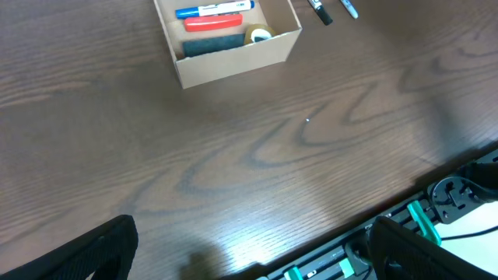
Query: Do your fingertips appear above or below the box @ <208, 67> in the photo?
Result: In the photo, the fingertips are below the box @ <208, 67>.
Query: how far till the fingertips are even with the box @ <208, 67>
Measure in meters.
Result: The box @ <208, 67> is 0.316 meters ahead.
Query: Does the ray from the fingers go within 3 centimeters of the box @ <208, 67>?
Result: no
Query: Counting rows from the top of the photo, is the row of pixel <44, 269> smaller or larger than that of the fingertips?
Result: The row number is larger for pixel <44, 269>.
